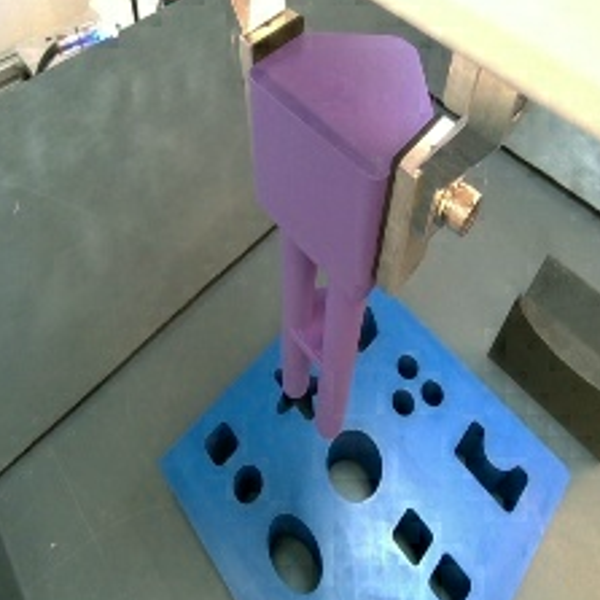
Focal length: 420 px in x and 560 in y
How much distance separates the camera from the spot at (332, 482)? Answer: about 36.5cm
Work out how far the spot at (178, 308) is from the camera's viewpoint. Answer: about 44.6cm
What's the z-distance of the spot at (563, 351) from the camera? Answer: about 42.0cm
Between the spot at (332, 482) and the spot at (122, 345), what's the distance? Answer: about 22.6cm
what depth is the spot at (493, 308) at Answer: about 45.2cm
How much distance separates the camera from the spot at (9, 200)? Answer: about 34.1cm
